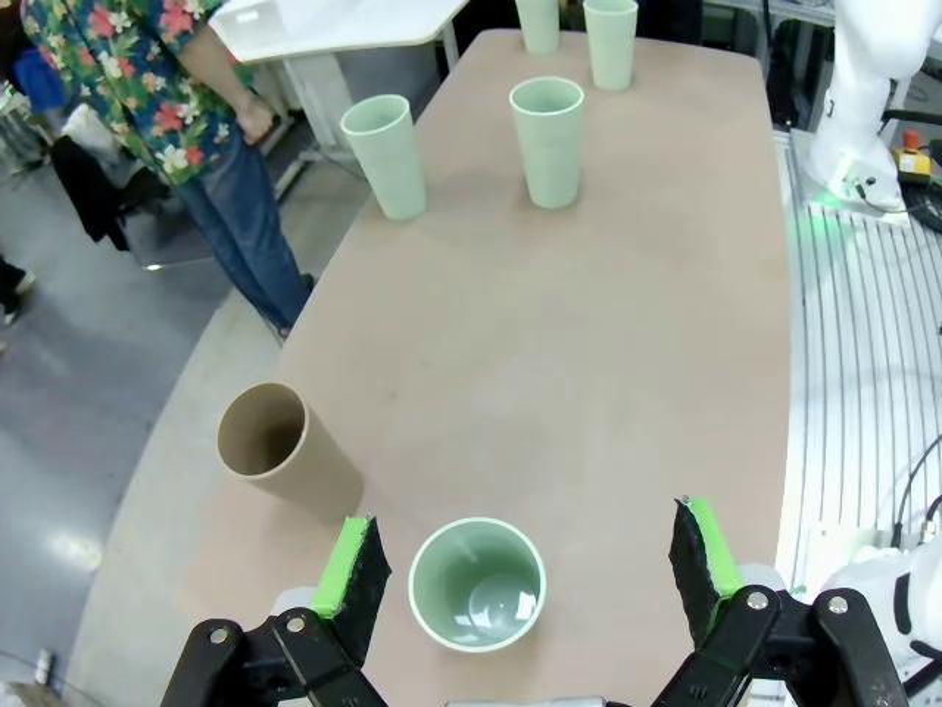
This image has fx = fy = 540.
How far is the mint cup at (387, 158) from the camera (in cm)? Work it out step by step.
True size ≈ 7.3 cm
Edge pixels: (362, 167), (417, 149)
Size in pixels = √((417 - 362)² + (167 - 149)²) = 58 px
Depth = focal length · true size / size in pixels = 540 · 7.3 / 58 = 68.0 cm
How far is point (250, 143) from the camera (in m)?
1.14
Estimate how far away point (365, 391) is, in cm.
59.7
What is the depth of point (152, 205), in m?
2.35
